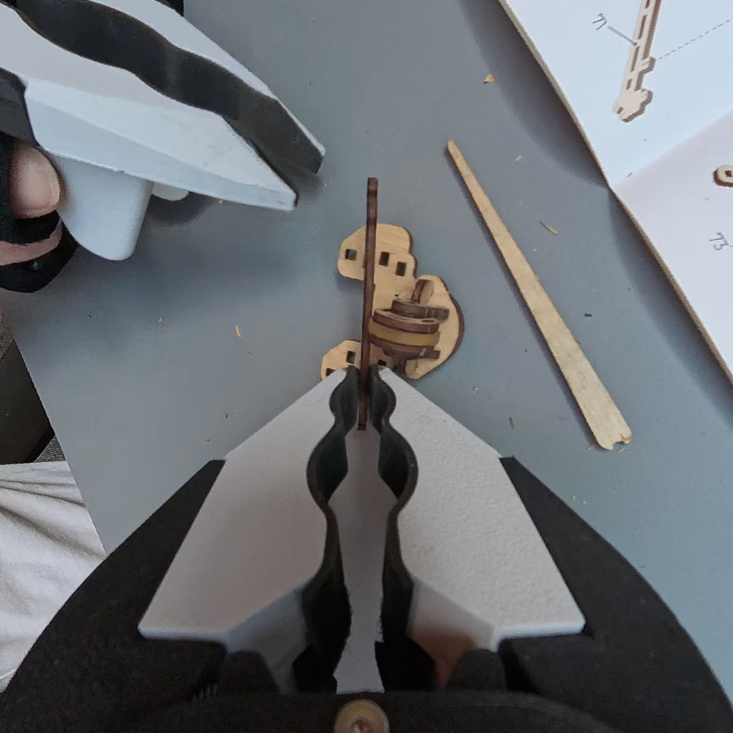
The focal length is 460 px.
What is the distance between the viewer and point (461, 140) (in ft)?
0.50

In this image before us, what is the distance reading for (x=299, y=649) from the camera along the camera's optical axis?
70 mm

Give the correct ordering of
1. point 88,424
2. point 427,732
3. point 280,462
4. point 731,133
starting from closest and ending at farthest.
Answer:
point 427,732
point 280,462
point 731,133
point 88,424

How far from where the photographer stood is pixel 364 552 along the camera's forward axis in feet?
0.53

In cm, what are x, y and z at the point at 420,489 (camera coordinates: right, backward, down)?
(1.0, -8.6, 2.4)

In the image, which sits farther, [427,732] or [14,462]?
[14,462]

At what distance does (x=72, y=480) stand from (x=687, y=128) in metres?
0.37

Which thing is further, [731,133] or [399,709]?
[731,133]

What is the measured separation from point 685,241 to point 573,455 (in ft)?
0.20

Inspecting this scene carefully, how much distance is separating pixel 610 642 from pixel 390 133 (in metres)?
0.16

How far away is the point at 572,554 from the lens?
7.2cm

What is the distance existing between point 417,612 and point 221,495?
42 millimetres

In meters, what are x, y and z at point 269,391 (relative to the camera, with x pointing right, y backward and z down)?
(-0.039, -0.184, 0.012)

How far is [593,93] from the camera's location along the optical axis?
0.13 metres

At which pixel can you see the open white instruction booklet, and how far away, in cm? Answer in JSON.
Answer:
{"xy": [708, 61], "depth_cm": 11.8}

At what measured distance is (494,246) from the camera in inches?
5.76

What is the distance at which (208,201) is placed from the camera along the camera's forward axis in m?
0.20

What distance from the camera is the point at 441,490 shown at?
0.09m
